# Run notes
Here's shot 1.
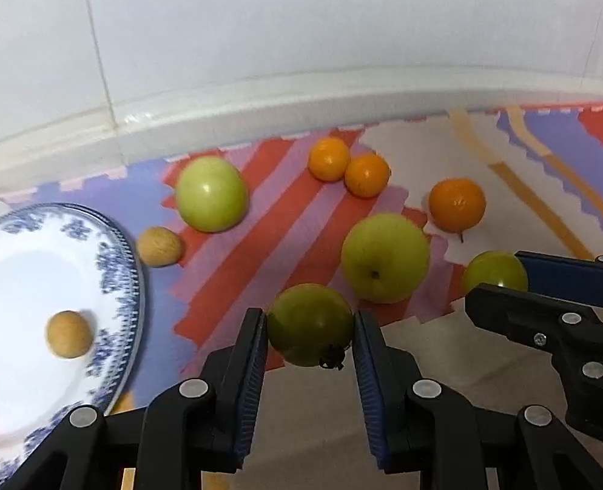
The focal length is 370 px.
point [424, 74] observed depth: 32.1 cm
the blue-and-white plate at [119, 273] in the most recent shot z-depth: 20.7 cm
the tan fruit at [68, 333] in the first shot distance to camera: 16.6 cm
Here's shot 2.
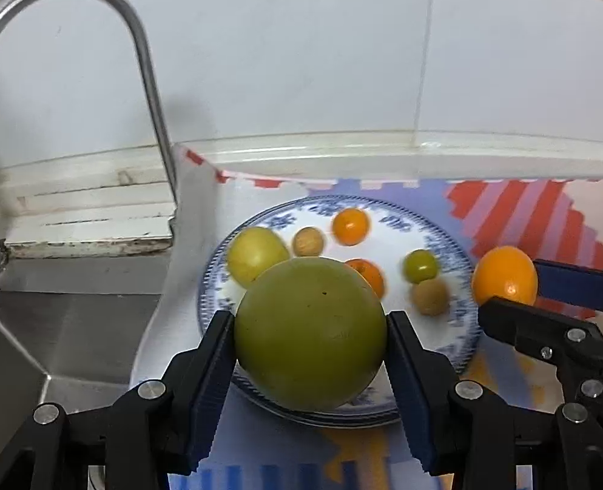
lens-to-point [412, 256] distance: 28.4 cm
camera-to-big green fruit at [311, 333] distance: 9.5 cm
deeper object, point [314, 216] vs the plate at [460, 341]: Point [314, 216]
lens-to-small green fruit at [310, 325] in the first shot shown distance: 10.6 cm
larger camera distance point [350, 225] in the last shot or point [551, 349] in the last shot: Point [350, 225] in the last shot
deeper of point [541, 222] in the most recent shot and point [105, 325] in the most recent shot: Point [541, 222] in the most recent shot
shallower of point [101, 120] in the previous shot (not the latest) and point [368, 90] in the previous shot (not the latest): Point [101, 120] in the previous shot (not the latest)
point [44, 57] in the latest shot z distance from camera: 26.5 cm
